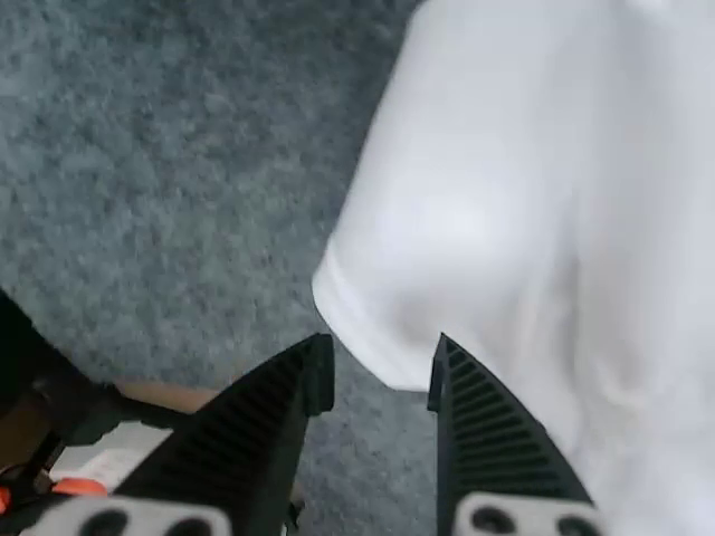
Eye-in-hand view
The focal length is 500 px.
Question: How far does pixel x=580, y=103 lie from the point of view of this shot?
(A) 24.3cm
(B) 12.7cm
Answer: (B)

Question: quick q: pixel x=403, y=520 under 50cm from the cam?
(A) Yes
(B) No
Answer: (A)

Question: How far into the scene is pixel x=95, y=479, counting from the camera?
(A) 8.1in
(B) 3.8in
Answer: (A)

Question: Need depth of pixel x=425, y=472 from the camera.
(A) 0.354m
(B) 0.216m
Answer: (B)

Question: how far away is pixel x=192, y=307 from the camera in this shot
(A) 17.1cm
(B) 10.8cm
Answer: (A)

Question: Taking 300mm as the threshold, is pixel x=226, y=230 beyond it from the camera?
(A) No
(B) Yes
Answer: (A)

